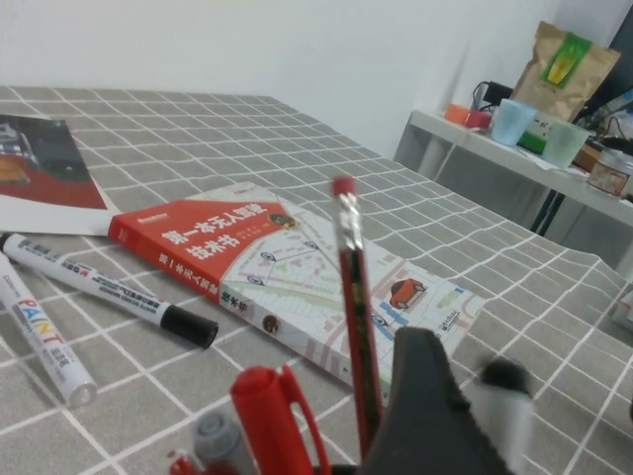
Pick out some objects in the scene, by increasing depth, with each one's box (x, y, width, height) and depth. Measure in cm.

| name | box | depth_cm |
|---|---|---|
| white paint marker | [0, 252, 97, 156] | 28.2 |
| white paint marker | [0, 234, 219, 114] | 34.5 |
| white and red book | [109, 183, 375, 219] | 43.2 |
| glass jar | [588, 149, 45, 48] | 111.0 |
| green plastic cup | [542, 122, 48, 46] | 120.2 |
| light blue plastic cup | [491, 99, 46, 47] | 124.0 |
| brown paper bag | [511, 22, 109, 99] | 126.4 |

